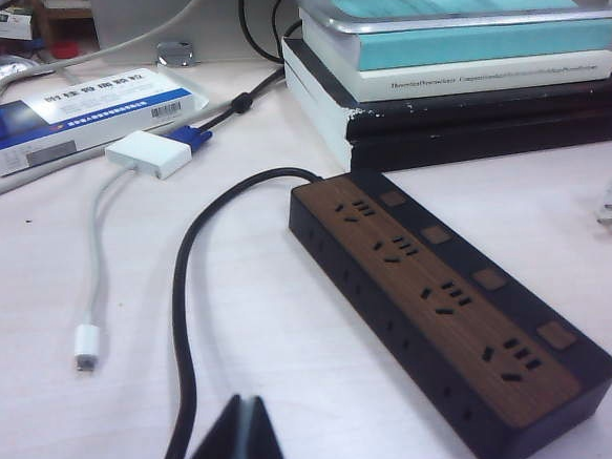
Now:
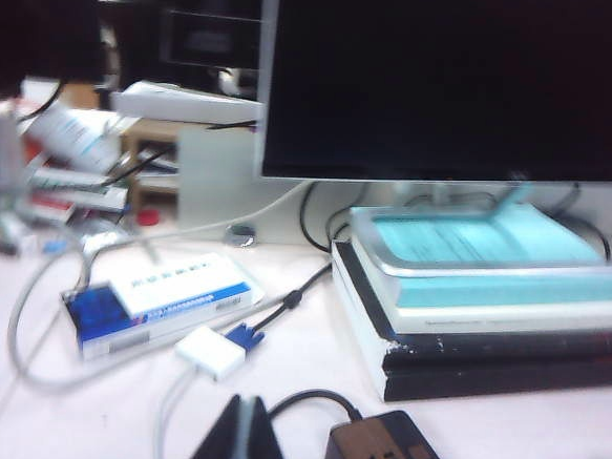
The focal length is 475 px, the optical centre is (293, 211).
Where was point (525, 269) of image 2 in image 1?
[500, 15]
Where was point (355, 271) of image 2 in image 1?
[309, 60]
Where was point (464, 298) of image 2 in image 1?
[433, 54]
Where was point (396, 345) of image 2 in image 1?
[360, 111]
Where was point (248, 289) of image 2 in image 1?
[187, 94]
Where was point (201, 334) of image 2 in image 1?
[136, 136]
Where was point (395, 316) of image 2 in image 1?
[356, 83]
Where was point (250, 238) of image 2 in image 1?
[187, 55]
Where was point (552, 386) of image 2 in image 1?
[532, 143]
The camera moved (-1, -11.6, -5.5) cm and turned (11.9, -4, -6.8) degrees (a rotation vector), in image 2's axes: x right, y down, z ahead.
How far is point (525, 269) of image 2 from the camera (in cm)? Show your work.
Same point in image 1: (500, 15)
Lens distortion: small
Corrected for the turn = (500, 15) rotated by (-11.9, 4, 6.8) degrees = (544, 145)
Shift in y = 145 − 269 = -124 px
Pixels from centre = 145 − 211 = -66 px
Depth = (focal length × move down − pixels from centre × move ahead) / shift = (475 × (-11.6) − (-66) × (-5.5)) / (-124) = (-5510 − 363) / (-124) = -5873 / (-124) = 47.4 cm
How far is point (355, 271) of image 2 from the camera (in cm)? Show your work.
Same point in image 1: (309, 60)
Lens distortion: small
Corrected for the turn = (309, 60) rotated by (-11.9, 4, 6.8) degrees = (352, 167)
Shift in y = 167 − 271 = -104 px
Pixels from centre = 167 − 211 = -44 px
Depth = (focal length × move down − pixels from centre × move ahead) / shift = (475 × (-11.6) − (-44) × (-5.5)) / (-104) = (-5510 − 242) / (-104) = -5752 / (-104) = 55.3 cm
